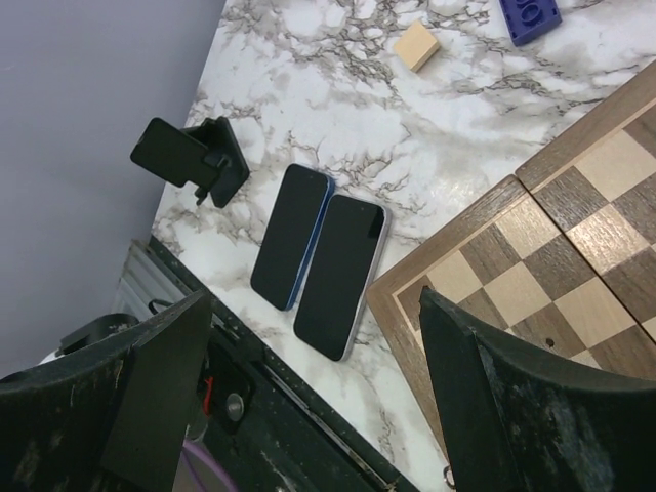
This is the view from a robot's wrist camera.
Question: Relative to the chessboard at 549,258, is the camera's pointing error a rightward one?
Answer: no

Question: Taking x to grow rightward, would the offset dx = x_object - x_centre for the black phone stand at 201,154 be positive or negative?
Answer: negative

